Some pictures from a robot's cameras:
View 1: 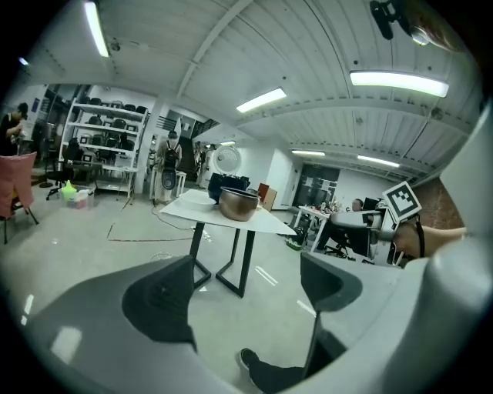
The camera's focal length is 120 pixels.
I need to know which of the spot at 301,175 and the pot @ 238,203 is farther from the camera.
the spot at 301,175
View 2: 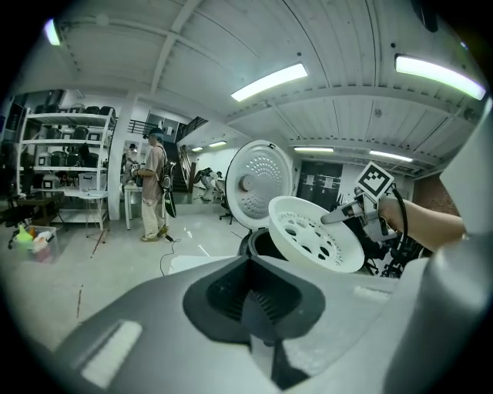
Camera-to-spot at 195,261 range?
approximately 0.43 m
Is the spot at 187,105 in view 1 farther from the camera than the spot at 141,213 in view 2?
yes
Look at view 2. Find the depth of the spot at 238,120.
approximately 2.65 m
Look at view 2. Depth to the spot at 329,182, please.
approximately 4.32 m
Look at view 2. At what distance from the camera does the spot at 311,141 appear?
approximately 3.17 m
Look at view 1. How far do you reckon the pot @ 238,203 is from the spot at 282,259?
approximately 1.43 m
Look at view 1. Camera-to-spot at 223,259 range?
approximately 1.28 m
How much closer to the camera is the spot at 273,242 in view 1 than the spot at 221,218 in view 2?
0.98 m
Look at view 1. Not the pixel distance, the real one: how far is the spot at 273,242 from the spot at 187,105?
approximately 4.06 m
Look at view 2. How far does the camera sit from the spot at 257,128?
approximately 3.25 m
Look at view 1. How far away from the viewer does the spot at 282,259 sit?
approximately 1.54 m
